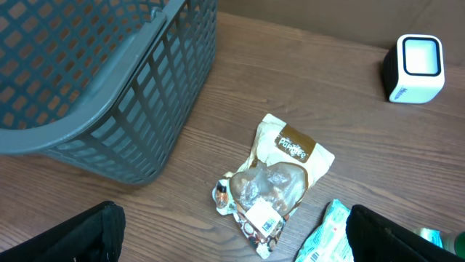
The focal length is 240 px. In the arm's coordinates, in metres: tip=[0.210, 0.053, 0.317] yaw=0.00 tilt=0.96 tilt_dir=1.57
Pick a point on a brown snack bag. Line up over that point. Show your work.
Brown snack bag: pixel (257, 193)
Where the gripper would land: (230, 250)
Gap right in the image ≈ 0.044 m
Gap up in the image ≈ 0.084 m
Image right, in the arm's axes = (cos(yaw), sin(yaw)) = (cos(0.00), sin(0.00)) = (1.000, 0.000)
Image up, in the arm's axes = (-sin(yaw), cos(yaw)) = (0.000, 1.000)
Move = gap right × image right + gap up × image up = 0.044 × (1.000, 0.000) + 0.084 × (0.000, 1.000) = (0.044, 0.084) m
Goal = tip + move = (0.210, 0.053) + (0.044, 0.084) = (0.254, 0.137) m
Distance to move = √(0.044² + 0.084²) = 0.095 m
Lined up to begin with (within 0.02 m)? 0.095 ≥ 0.02, so no
